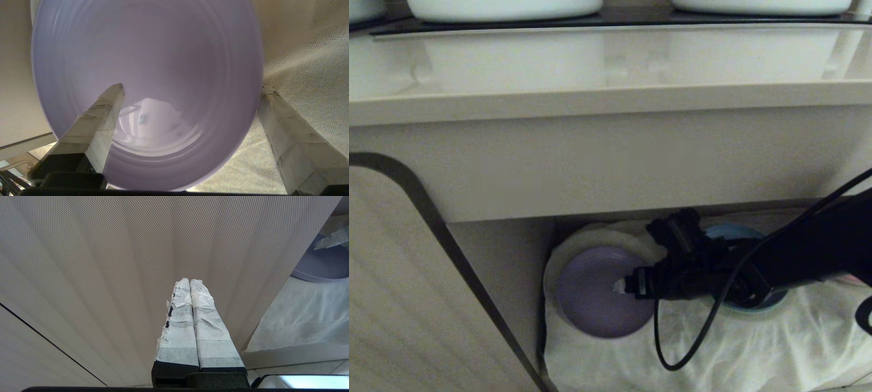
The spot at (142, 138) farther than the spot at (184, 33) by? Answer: roughly 3.2 cm
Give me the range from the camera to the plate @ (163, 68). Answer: roughly 14.0 cm
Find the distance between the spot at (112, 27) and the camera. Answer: roughly 15.0 cm
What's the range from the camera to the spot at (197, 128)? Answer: roughly 13.5 cm
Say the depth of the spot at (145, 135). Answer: roughly 15.8 cm
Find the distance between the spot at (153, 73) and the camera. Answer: roughly 14.5 cm
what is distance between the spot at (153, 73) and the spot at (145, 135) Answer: roughly 5.6 cm
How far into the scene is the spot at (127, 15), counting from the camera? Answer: roughly 14.2 cm
